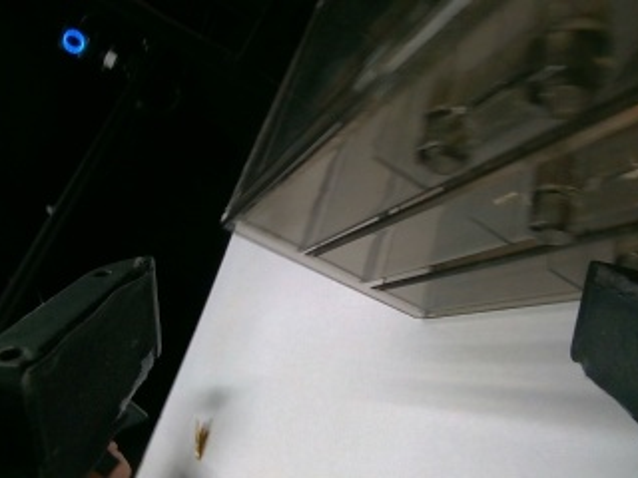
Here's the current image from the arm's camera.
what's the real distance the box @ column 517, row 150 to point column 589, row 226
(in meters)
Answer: 0.029 m
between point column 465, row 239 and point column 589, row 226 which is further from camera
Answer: point column 465, row 239
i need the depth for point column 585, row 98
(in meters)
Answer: 0.064 m
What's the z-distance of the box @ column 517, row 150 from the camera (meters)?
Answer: 0.090 m
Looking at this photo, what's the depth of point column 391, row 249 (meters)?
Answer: 0.151 m
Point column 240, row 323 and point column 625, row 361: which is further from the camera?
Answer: point column 240, row 323
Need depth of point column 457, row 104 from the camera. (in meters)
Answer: 0.083 m
